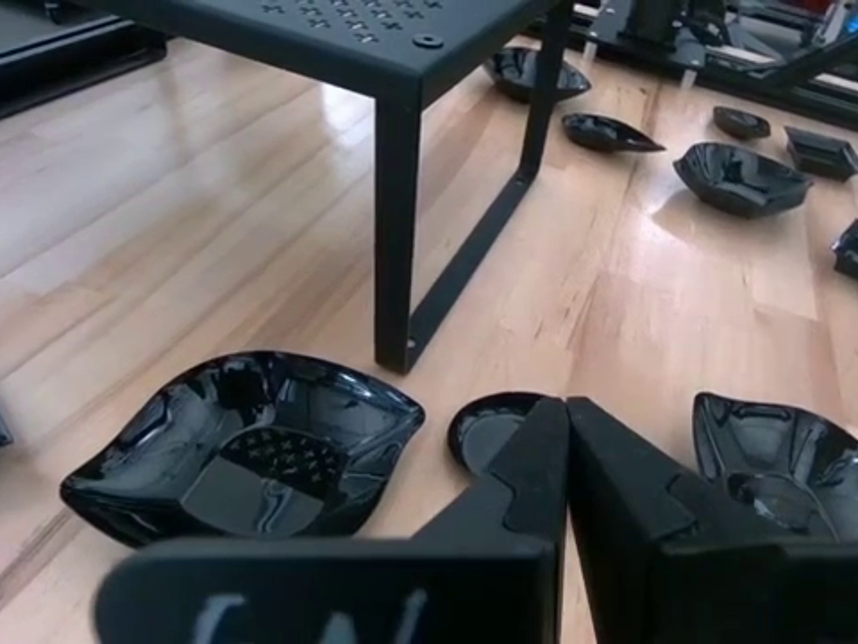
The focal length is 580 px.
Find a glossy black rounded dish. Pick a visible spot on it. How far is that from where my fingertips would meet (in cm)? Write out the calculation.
Where the fingertips would meet: at (569, 430), depth ≈ 11.0 cm
Glossy black rounded dish: at (254, 455), depth ≈ 20.0 cm
Forward = object depth - fingertip depth = 20.0 - 11.0 = 9.0 cm
Right of the fingertips ≈ -10.1 cm
Down from the fingertips ≈ 2.5 cm
Straight-line distance = sqrt(forward^2 + right^2 + down^2) = sqrt(9.0^2 + (-10.1)^2 + 2.5^2) = 13.8 cm
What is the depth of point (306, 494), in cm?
19.6
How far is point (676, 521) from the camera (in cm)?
6.1
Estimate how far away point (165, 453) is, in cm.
19.1
